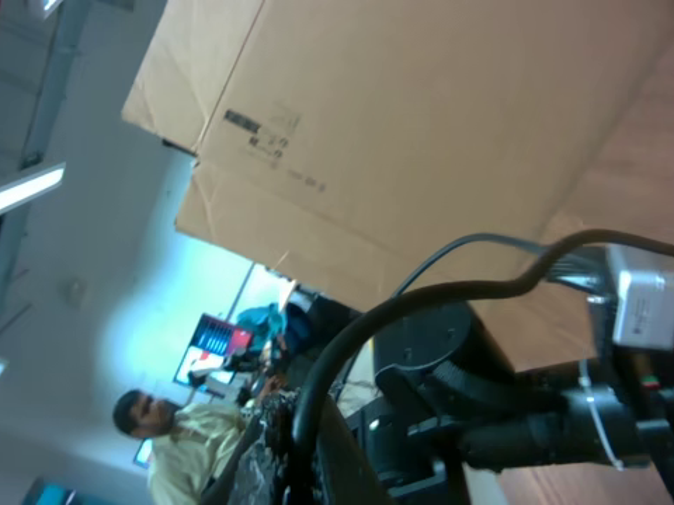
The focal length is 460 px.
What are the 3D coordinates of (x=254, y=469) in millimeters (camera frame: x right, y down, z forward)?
(-11, 30, 62)

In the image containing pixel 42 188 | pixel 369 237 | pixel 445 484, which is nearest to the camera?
pixel 445 484

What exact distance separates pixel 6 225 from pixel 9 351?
3.777 feet

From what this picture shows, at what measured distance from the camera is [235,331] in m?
3.043

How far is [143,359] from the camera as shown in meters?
3.728

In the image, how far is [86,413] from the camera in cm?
385.2

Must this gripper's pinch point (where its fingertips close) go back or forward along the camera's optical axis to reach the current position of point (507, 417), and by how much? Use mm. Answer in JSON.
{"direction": "forward", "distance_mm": 180}

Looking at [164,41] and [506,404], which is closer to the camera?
[506,404]

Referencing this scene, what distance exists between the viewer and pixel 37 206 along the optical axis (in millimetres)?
3289

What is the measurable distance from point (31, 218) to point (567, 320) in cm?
373.0

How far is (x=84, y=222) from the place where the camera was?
3.352m

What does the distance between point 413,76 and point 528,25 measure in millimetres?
213

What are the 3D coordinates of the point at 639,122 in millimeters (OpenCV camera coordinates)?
(525, -226, 818)

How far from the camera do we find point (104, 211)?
10.949 ft

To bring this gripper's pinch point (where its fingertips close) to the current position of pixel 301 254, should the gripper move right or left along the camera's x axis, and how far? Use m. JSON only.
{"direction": "left", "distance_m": 0.066}

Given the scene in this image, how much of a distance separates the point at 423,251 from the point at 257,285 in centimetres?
281.8

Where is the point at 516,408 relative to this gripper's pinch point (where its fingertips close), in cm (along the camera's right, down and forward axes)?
(10.9, 5.7, 17.6)

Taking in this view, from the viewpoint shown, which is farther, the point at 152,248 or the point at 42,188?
the point at 152,248

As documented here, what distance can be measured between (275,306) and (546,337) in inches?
105.33

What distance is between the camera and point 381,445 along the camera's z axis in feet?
0.988

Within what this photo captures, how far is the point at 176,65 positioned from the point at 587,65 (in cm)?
73.0

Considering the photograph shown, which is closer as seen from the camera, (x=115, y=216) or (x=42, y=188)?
(x=42, y=188)

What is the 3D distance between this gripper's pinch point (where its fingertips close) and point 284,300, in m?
3.244

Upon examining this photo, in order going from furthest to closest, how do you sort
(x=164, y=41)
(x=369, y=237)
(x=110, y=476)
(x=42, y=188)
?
1. (x=110, y=476)
2. (x=42, y=188)
3. (x=369, y=237)
4. (x=164, y=41)

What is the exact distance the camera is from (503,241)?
91.9 centimetres

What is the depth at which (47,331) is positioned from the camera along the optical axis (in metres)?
3.598

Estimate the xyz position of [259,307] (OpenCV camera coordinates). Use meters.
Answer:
(-0.588, 0.415, 3.389)
